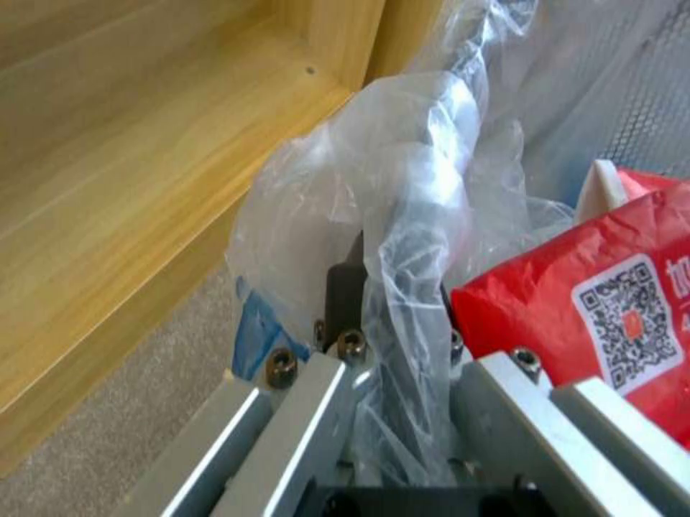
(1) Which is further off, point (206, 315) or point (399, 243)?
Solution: point (206, 315)
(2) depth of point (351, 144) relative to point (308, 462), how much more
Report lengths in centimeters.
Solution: approx. 6.7 cm
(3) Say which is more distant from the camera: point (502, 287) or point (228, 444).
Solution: point (502, 287)
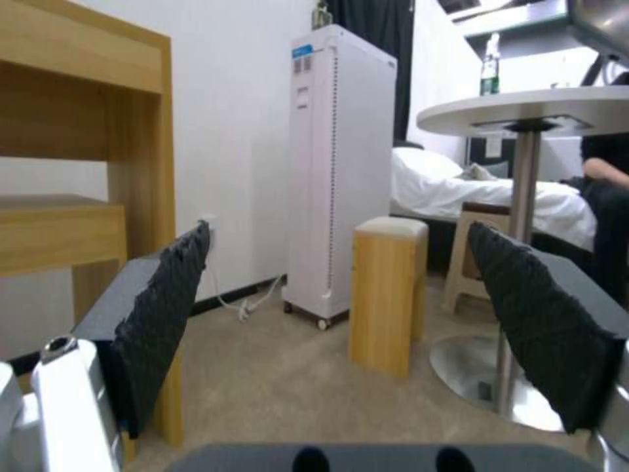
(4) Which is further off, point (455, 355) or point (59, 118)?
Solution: point (455, 355)
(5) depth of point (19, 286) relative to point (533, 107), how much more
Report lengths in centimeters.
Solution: approx. 22.4 cm
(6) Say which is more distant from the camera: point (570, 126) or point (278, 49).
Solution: point (278, 49)
